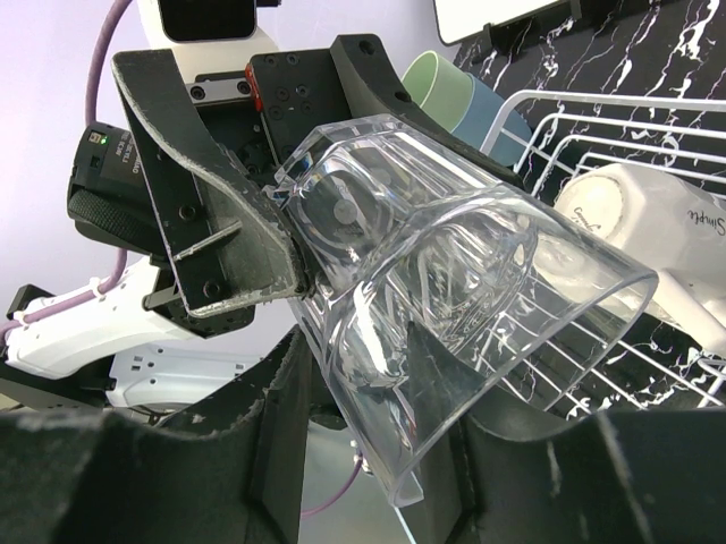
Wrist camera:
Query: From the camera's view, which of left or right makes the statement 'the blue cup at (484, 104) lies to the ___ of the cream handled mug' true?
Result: Left.
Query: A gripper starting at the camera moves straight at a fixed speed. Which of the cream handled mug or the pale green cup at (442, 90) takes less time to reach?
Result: The cream handled mug.
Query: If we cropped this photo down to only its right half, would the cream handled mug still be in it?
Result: Yes.
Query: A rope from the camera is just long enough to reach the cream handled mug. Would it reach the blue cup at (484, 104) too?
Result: No.
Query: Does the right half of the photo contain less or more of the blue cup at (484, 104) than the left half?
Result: More.
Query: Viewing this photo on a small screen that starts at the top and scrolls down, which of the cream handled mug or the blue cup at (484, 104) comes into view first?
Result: The blue cup.
